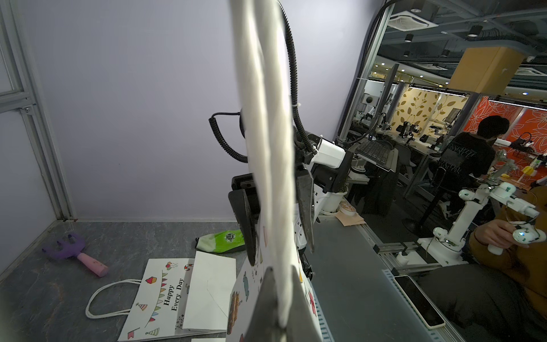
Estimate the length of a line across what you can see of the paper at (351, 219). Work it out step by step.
Real size ≈ 15.9 cm
Edge pixels: (336, 217), (364, 221)
Apparent size = √((364 − 336)² + (221 − 217)²) = 28 px
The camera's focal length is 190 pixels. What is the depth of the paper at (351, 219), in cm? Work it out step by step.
Distance = focal length × real size ÷ apparent size = 190 × 15.9 ÷ 28 = 107.9 cm
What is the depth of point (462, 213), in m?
0.790
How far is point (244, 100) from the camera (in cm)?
7.0
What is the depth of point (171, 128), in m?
0.657
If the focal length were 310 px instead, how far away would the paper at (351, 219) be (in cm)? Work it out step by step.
Distance = focal length × real size ÷ apparent size = 310 × 15.9 ÷ 28 = 176.0 cm
